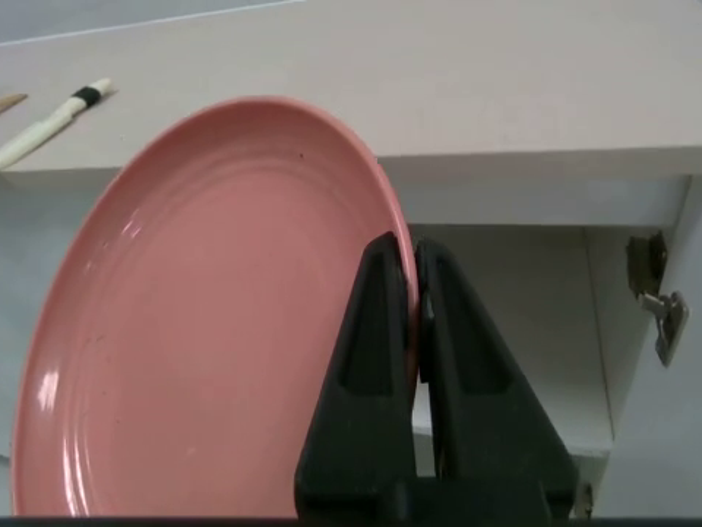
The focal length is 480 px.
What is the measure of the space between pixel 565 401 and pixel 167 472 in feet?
1.568

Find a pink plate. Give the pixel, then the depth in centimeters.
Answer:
(215,306), 16.4 centimeters

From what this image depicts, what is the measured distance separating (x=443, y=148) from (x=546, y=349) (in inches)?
15.21

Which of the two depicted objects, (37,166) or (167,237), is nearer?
(167,237)

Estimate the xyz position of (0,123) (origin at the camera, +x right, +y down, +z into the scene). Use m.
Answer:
(-0.375, -0.150, 0.528)

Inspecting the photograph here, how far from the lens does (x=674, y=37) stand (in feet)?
1.202

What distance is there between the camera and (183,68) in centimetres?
57.0

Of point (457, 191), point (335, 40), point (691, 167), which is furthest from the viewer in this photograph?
point (335, 40)

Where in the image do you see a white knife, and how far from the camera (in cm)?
(41, 131), 44.9 cm

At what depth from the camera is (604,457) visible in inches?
19.22

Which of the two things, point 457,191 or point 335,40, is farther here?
point 335,40

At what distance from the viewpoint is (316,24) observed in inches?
24.82

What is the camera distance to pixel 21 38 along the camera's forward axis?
1067mm

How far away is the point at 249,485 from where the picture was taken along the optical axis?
139 millimetres

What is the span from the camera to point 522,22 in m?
0.474

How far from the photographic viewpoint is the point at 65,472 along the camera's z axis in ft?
0.563

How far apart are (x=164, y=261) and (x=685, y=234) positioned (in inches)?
11.64

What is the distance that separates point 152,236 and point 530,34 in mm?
407

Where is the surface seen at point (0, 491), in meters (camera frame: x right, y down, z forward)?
(-0.759, 0.494, 1.068)
